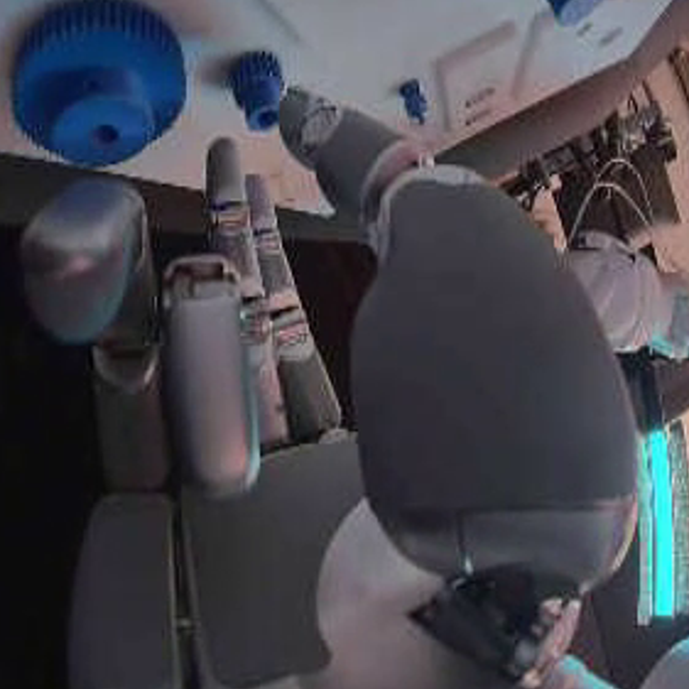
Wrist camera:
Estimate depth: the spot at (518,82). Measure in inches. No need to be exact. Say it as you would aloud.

eight inches

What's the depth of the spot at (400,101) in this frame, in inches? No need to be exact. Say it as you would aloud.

seven inches

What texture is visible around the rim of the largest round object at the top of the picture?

Its rim is lined with evenly spaced ridges, or teeth.

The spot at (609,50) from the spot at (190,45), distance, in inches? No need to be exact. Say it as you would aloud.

thirteen inches

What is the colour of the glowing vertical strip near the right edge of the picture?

The glowing strip is bright cyan.

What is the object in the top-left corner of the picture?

It is a large gear with a raised hub.

